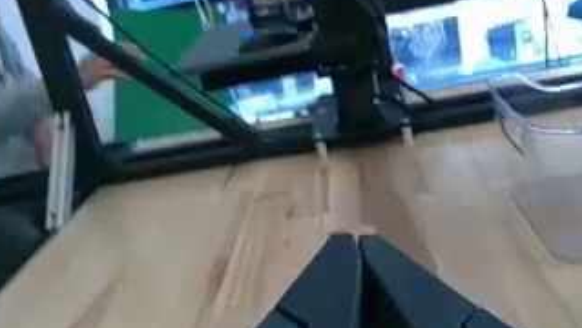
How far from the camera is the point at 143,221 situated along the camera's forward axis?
26.06 inches

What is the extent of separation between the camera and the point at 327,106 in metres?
0.82

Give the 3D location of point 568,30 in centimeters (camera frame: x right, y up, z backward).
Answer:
(132.4, 64.0, -278.0)

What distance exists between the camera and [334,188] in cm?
63.8

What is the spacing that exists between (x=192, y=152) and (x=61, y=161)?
164 millimetres

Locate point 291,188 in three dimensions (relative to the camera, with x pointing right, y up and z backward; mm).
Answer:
(0, -27, -664)

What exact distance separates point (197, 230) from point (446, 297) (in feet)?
1.80

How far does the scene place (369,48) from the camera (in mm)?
697

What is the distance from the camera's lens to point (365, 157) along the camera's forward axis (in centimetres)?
70.6

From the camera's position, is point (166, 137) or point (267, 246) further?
point (166, 137)

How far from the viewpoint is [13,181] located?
818 millimetres

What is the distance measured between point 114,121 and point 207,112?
145mm

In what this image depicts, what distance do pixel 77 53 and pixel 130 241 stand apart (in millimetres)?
290

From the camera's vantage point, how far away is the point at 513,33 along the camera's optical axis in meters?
2.81

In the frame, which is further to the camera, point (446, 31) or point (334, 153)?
point (446, 31)

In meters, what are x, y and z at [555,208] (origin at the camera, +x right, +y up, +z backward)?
(0.223, -0.038, -0.494)

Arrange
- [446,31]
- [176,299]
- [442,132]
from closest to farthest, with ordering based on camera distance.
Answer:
[176,299] → [442,132] → [446,31]

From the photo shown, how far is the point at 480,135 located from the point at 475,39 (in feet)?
7.60

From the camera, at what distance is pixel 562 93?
2.243ft

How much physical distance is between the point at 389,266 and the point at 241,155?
69.0 centimetres

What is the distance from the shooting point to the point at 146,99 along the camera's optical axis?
82.7 cm

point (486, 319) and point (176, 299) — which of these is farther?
point (176, 299)

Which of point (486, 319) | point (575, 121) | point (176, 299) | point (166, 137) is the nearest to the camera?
point (486, 319)
